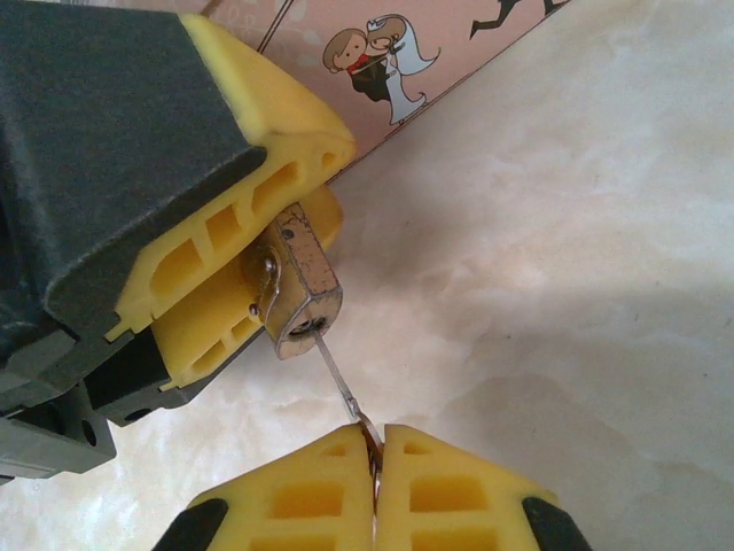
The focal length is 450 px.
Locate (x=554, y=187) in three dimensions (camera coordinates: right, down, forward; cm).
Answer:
(4.9, -2.4, 11.7)

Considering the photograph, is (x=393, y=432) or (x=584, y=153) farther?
(x=584, y=153)

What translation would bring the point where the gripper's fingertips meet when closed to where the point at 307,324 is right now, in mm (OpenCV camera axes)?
(-13, -26, 2)

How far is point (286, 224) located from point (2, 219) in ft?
0.153

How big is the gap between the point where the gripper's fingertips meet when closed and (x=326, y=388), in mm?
51

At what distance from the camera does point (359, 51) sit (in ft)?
0.405

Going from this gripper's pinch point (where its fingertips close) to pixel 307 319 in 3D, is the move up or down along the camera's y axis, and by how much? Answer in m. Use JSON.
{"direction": "up", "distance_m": 0.027}

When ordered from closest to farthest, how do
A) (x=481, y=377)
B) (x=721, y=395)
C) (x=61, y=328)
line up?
(x=61, y=328) → (x=721, y=395) → (x=481, y=377)

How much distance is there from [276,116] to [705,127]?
0.308 feet

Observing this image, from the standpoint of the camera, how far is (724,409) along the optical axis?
8.4 cm

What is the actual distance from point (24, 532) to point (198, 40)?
0.278 m

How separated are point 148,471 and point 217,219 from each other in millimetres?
152

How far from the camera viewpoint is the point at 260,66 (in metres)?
0.089

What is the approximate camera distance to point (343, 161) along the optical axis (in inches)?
4.06

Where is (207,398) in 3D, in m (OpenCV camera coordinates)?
(-0.063, 0.047, 0.178)

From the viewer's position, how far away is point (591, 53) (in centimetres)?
12.2

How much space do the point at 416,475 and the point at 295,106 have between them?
0.070 metres

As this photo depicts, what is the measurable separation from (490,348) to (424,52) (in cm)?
8.6

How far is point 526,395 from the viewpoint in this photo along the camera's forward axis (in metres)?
0.106

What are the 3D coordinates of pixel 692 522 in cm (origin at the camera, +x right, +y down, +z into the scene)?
(6.0, 4.4, 8.2)

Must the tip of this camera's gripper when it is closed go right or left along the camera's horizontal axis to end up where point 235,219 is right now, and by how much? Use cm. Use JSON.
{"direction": "left", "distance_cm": 2.5}

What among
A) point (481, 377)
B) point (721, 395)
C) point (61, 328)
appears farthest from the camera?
point (481, 377)

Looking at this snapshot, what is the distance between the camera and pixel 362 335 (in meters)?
0.140

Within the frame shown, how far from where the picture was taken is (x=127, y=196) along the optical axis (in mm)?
66

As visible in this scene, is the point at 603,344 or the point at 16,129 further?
the point at 603,344

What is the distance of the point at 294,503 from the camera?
72 mm
